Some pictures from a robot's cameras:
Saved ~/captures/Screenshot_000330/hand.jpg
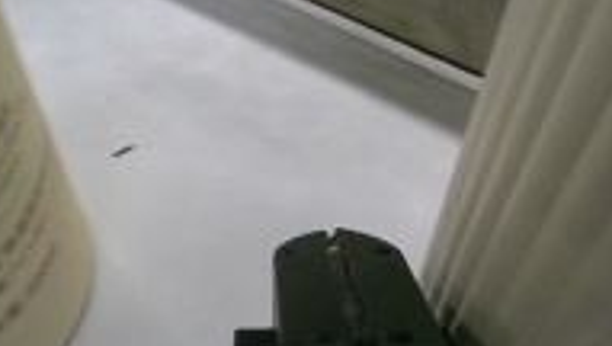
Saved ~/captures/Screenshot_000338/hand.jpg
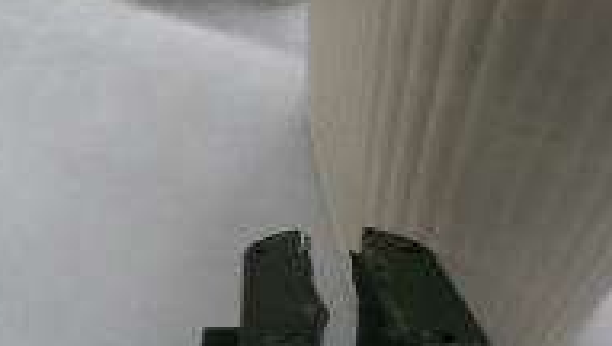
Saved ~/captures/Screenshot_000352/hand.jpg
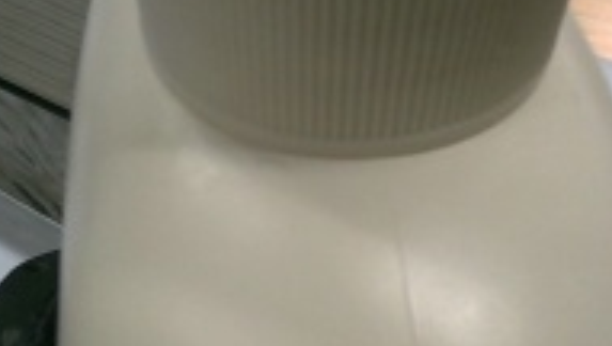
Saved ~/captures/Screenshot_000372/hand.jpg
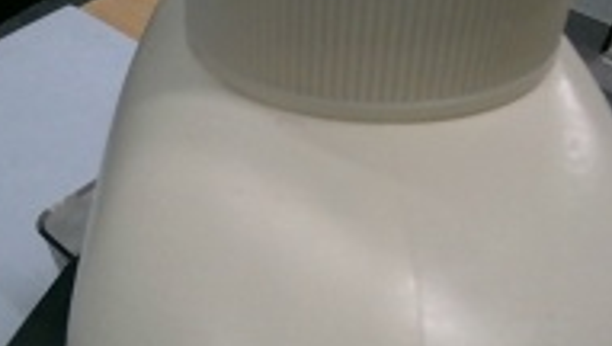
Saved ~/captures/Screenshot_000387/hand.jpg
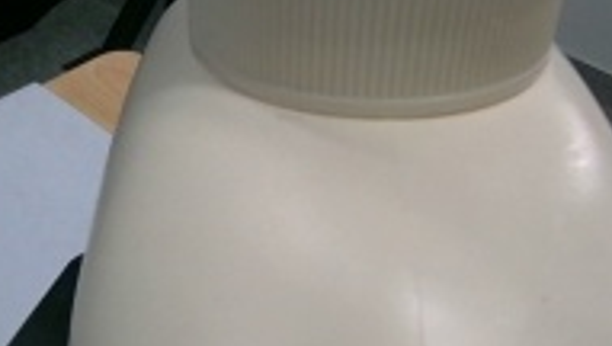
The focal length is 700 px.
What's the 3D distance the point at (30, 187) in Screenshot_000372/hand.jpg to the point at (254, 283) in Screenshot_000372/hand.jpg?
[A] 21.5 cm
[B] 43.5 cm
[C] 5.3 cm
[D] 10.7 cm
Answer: [B] 43.5 cm
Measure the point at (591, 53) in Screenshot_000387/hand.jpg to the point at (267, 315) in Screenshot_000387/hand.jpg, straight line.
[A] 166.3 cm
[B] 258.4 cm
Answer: [A] 166.3 cm
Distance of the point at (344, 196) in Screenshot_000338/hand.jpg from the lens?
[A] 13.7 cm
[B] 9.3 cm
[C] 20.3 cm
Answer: [A] 13.7 cm
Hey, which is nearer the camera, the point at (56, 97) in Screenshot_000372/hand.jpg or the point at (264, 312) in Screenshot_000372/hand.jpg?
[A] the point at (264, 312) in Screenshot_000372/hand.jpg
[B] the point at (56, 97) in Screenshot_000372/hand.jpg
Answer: [A] the point at (264, 312) in Screenshot_000372/hand.jpg
